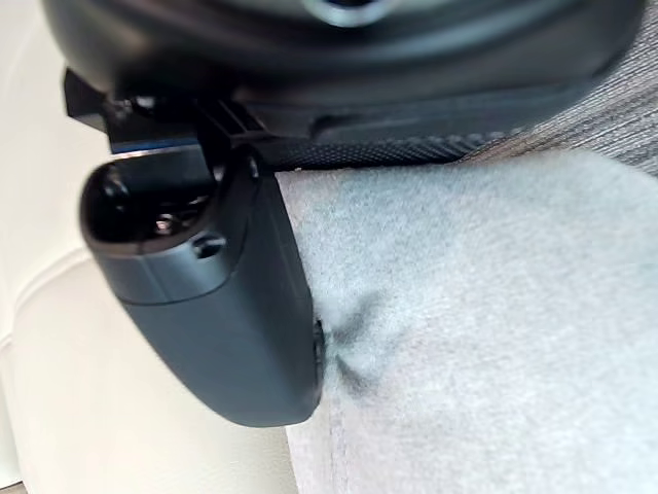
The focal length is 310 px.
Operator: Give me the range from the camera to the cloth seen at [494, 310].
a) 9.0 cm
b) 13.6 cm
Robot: a) 9.0 cm
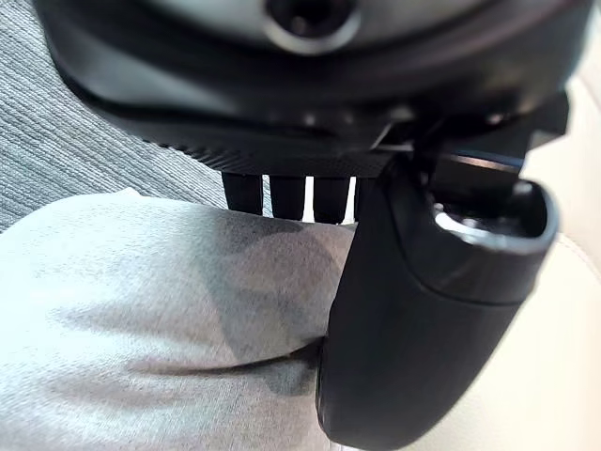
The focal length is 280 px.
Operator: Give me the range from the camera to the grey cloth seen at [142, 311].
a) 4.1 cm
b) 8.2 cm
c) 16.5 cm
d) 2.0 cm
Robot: b) 8.2 cm
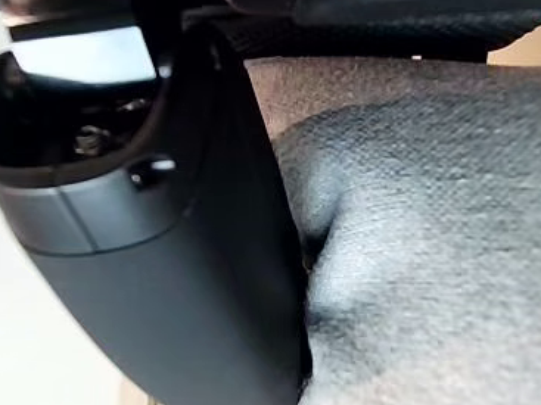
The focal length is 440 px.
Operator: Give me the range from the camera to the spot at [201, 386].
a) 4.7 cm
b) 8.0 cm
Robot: b) 8.0 cm
